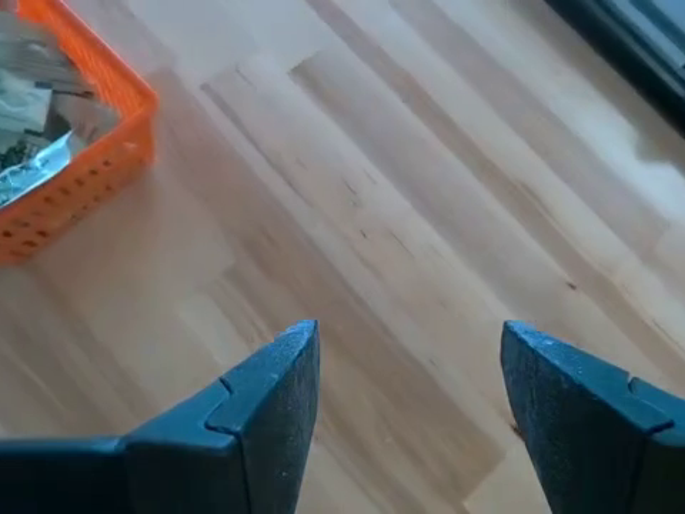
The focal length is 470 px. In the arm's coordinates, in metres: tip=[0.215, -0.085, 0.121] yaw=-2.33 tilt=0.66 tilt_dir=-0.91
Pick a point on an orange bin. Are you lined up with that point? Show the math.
Orange bin: pixel (53, 202)
Where the gripper would land, going straight down: (362, 370)
Offset right in the image ≈ -0.142 m
Offset up in the image ≈ 0.068 m
Image right, in the arm's axes = (cos(yaw), sin(yaw)) = (cos(-2.33), sin(-2.33)) = (-0.688, -0.725)
Image up, in the arm's axes = (-sin(yaw), cos(yaw)) = (0.725, -0.688)
Move = offset right * image right + offset up * image up = -0.142 * (-0.688, -0.725) + 0.068 * (0.725, -0.688) = (0.147, 0.056) m
Target = tip + move = (0.215, -0.085) + (0.147, 0.056) = (0.362, -0.029) m
Distance to move = sqrt(0.147^2 + 0.056^2) = 0.157 m
Lined up (within 0.02 m)? 0.157 >= 0.02, so no
